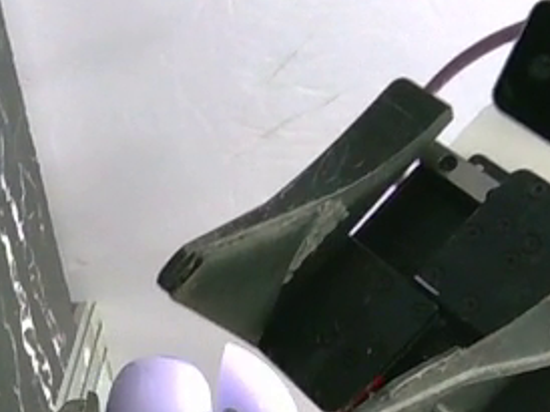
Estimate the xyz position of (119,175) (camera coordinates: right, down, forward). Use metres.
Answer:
(-0.128, -0.025, 0.645)

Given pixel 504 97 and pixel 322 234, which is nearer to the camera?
pixel 322 234

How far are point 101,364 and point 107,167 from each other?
0.626 feet

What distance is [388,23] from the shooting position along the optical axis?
0.618m

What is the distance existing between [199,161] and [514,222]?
41.1 cm

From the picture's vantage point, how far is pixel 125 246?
2.203 feet

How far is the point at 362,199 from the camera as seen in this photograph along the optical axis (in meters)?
0.258

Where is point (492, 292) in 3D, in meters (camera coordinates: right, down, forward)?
(0.067, 0.027, 0.254)

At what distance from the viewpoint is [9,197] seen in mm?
515

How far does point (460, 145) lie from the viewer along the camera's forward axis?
29.1 centimetres

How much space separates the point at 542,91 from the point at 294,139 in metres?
0.376

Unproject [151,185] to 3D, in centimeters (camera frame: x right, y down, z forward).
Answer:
(-10.2, -1.6, 65.1)

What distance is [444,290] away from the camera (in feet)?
0.844

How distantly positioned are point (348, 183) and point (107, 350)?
528mm

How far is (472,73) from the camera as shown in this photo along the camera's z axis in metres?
0.634

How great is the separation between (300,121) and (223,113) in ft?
0.198

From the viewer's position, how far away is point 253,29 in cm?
61.0

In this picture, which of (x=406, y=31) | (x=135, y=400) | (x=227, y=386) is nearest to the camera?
(x=135, y=400)

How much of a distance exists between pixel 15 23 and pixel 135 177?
0.151 m

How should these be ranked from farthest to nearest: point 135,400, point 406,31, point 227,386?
point 406,31, point 227,386, point 135,400

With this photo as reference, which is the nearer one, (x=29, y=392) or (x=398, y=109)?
(x=398, y=109)

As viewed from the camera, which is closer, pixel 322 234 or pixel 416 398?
pixel 416 398

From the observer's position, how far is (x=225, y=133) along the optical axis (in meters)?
0.641
